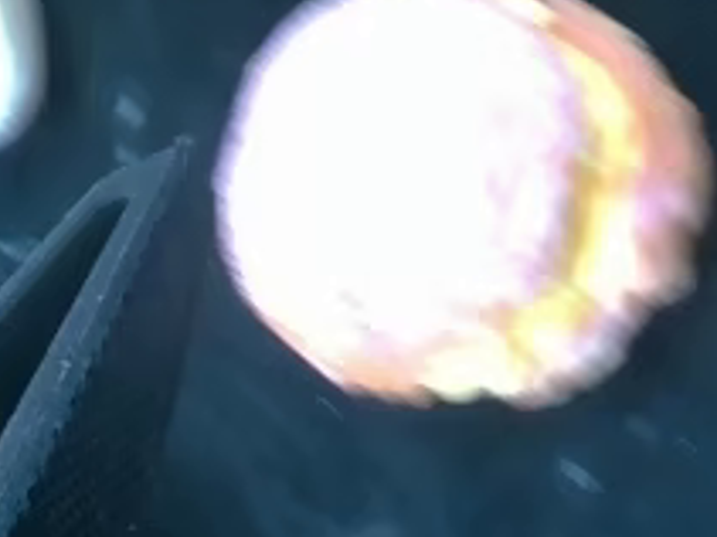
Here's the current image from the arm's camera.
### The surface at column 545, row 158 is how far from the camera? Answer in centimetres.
15.6 cm

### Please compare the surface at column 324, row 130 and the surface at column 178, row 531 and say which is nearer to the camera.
the surface at column 324, row 130

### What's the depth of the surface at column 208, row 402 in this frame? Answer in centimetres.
23.2 cm

